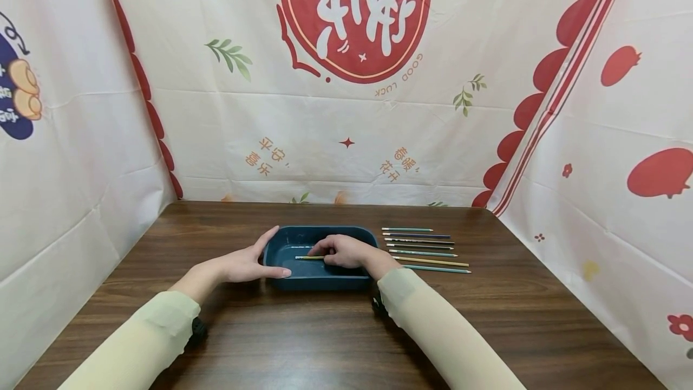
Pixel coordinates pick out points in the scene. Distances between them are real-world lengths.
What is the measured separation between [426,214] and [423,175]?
138 mm

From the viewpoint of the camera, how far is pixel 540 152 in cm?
69.4

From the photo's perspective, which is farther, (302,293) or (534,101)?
(534,101)

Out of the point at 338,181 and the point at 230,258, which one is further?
the point at 338,181

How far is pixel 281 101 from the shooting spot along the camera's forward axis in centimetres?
61.7

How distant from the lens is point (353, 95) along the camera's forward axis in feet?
2.07

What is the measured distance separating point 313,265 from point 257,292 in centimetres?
13.5

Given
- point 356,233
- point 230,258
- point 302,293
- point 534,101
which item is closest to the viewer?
point 230,258

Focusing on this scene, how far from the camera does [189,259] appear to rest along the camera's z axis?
58.6 centimetres

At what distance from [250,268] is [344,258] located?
0.18 m

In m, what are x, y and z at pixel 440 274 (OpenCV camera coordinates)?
(0.243, 0.204, 0.598)

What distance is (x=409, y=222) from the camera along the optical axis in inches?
29.88

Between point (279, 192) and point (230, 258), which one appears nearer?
point (230, 258)

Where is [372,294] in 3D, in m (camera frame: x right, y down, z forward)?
(0.074, 0.228, 0.531)

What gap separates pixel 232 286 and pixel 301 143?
41.3 centimetres

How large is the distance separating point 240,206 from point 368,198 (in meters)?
0.40

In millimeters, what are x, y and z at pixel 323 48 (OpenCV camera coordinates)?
(-28, -352, 558)

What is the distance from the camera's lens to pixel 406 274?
1.446ft

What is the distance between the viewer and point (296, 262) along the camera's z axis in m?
0.59

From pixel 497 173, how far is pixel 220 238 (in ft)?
2.73

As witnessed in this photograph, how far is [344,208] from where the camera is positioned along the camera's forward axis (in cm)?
79.8

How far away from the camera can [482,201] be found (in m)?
0.87

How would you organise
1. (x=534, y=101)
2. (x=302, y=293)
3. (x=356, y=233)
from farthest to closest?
(x=534, y=101)
(x=356, y=233)
(x=302, y=293)
